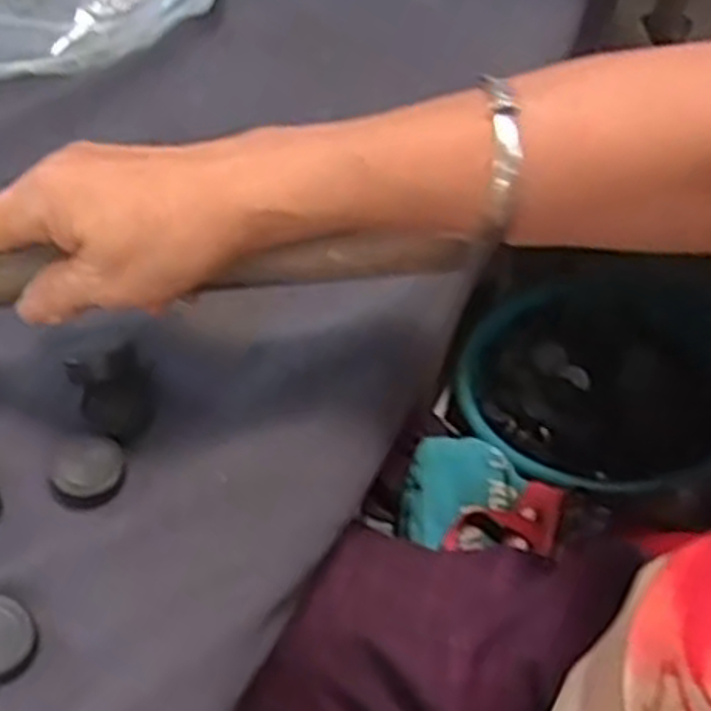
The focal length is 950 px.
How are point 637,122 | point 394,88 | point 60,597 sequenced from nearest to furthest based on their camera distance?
point 637,122
point 60,597
point 394,88

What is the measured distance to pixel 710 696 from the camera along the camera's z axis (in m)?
0.249

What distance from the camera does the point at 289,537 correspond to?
0.408 meters

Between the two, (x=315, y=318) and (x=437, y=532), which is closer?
(x=315, y=318)

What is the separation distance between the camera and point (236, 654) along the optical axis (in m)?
0.383

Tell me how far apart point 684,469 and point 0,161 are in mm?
599

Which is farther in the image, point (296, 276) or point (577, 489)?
point (577, 489)

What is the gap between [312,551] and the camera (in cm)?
40.8

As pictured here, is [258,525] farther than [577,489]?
No

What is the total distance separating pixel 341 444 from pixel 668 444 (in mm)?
517

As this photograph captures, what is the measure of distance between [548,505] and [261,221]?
0.509m

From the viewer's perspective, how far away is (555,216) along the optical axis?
1.194ft

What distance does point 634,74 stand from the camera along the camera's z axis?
1.149 feet

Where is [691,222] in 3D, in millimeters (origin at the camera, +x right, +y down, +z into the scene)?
(124, -48, 369)

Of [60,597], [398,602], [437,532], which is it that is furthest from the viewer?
[437,532]

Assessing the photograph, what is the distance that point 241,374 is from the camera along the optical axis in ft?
1.476

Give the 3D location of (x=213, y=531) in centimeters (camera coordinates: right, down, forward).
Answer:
(-6.1, 7.6, 40.3)

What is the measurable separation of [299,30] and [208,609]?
0.397m

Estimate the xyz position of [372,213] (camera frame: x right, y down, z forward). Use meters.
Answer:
(0.006, -0.052, 0.358)

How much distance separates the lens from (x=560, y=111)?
13.66 inches

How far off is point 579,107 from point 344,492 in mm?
184

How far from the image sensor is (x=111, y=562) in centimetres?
39.0
